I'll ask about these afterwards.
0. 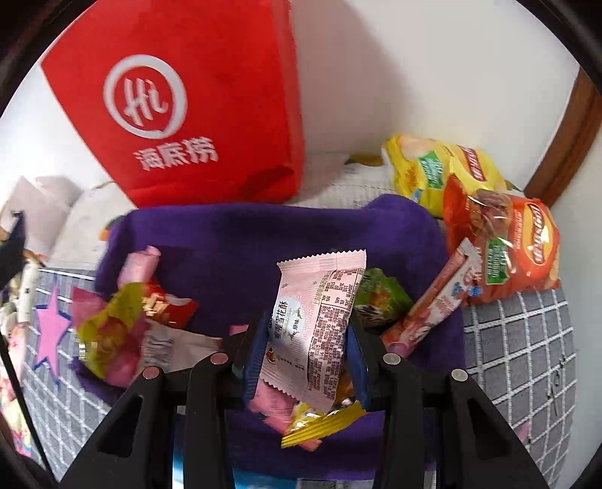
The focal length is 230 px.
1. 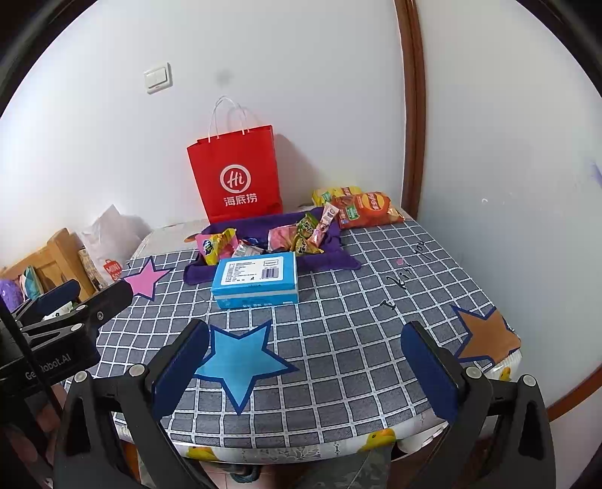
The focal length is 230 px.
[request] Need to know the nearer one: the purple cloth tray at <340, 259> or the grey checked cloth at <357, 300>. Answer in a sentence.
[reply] When the purple cloth tray at <340, 259> and the grey checked cloth at <357, 300> are compared by distance to the camera, the closer is the grey checked cloth.
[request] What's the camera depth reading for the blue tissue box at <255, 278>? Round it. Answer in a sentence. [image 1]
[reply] The z-distance from the camera to the blue tissue box at <255, 278> is 40 centimetres.
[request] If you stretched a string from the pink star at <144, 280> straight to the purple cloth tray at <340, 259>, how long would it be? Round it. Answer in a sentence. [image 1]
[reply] The 3D distance between the pink star at <144, 280> and the purple cloth tray at <340, 259> comes to 50 centimetres.
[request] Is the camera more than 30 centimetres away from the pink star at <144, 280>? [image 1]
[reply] Yes
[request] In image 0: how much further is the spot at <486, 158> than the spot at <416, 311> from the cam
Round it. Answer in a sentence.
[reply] Taking the spot at <416, 311> as the reference, the spot at <486, 158> is farther away by 7 centimetres.
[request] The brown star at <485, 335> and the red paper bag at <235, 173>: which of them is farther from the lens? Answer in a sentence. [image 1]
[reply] Between the red paper bag at <235, 173> and the brown star at <485, 335>, the one that lies farther from the camera is the red paper bag.
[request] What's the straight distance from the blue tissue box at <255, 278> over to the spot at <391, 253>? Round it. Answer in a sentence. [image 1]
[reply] The 3D distance between the blue tissue box at <255, 278> and the spot at <391, 253> comes to 31 centimetres.
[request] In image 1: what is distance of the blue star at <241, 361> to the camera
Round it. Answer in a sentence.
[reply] Looking through the camera, the blue star at <241, 361> is about 32 centimetres away.
